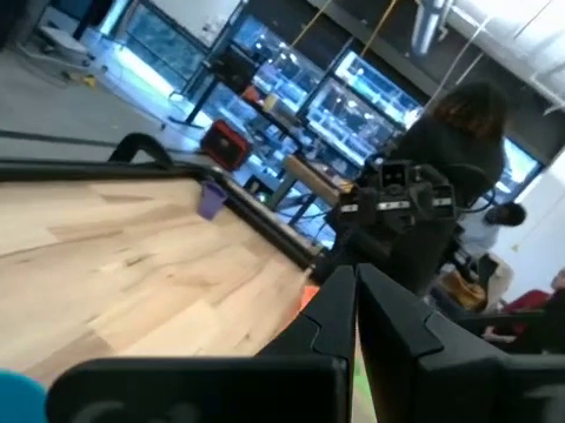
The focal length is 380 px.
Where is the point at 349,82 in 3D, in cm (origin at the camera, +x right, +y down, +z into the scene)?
(63.5, -122.1, 358.1)

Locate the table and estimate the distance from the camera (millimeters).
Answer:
(115, 270), 422 millimeters

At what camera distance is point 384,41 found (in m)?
3.461

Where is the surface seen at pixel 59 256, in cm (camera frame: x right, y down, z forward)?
(-21.5, 4.4, 38.9)

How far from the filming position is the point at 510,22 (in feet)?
9.091

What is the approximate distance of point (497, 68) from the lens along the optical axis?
322.9cm

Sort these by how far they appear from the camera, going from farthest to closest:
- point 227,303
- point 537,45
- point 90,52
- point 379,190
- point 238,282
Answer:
point 90,52
point 537,45
point 379,190
point 238,282
point 227,303

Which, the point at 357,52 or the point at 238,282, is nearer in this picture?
the point at 238,282

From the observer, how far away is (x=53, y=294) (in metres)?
0.347

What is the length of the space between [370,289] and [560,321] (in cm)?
76.6

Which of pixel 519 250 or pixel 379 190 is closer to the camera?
pixel 379 190

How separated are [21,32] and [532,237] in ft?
14.590

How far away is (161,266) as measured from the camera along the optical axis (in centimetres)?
48.2

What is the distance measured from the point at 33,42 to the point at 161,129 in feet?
3.639

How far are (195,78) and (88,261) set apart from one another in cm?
388.4

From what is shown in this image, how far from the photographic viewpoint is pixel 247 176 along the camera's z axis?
3403 mm

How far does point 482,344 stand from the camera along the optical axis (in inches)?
2.32

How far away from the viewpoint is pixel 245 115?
3.853 metres
